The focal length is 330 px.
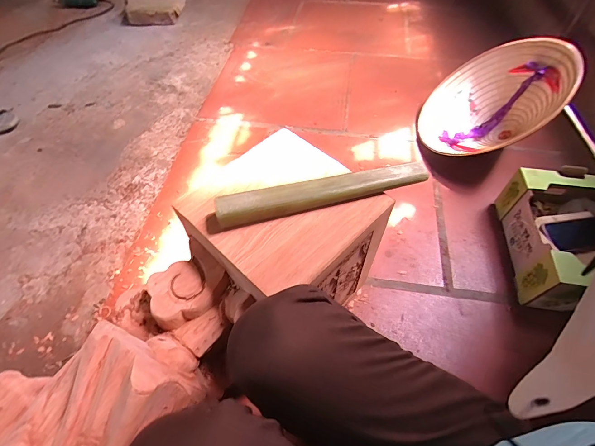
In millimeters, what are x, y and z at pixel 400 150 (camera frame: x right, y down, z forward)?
(348, -246, 1105)

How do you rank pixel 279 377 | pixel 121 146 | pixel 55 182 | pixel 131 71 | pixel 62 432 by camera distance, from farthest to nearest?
pixel 131 71
pixel 121 146
pixel 55 182
pixel 62 432
pixel 279 377

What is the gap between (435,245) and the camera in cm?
85.1

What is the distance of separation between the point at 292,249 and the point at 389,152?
76.7 cm

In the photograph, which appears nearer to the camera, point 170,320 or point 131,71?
point 170,320

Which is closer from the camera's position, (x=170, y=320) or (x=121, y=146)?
(x=170, y=320)

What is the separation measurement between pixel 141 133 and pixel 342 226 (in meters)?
0.933

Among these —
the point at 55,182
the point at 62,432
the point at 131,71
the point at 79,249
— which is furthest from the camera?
the point at 131,71

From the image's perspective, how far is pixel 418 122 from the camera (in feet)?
3.783

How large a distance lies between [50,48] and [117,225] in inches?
52.39

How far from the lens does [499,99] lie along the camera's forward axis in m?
1.170

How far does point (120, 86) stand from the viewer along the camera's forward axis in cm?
133.6

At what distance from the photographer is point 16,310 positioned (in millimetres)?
743

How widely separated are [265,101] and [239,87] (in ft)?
0.532

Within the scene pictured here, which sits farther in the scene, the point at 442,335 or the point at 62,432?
the point at 442,335

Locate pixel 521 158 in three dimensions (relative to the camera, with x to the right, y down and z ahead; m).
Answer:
(0.808, -0.234, 1.176)

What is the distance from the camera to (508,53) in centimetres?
115.7

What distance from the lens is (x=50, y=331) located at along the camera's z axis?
713 mm

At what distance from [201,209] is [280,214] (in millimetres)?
123

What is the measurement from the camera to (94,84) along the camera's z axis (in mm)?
1341

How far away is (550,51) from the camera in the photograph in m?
1.046

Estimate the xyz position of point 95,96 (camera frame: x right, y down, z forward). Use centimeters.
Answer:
(-80.0, -50.3, 129.1)

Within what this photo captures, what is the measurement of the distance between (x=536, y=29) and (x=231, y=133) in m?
1.438
